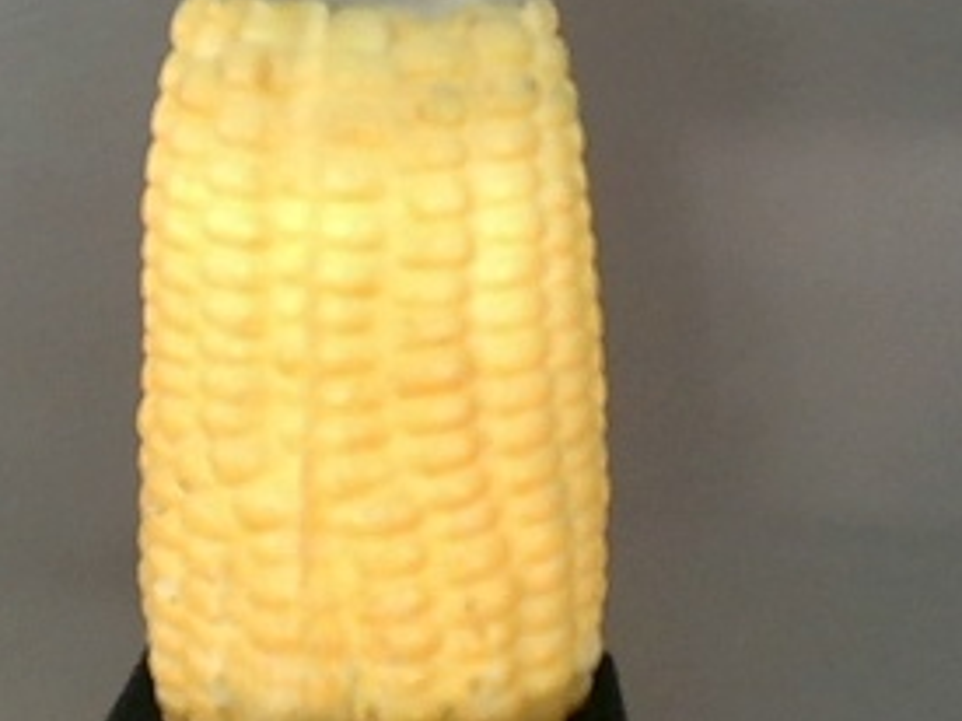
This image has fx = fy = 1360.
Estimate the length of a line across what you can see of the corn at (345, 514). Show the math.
Physical span ≈ 4.2 cm
Edges: (141, 514), (603, 514)
Span in pixels = 603 − 141 = 462 px
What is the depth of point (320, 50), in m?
0.110
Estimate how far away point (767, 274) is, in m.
0.168
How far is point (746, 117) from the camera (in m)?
0.162
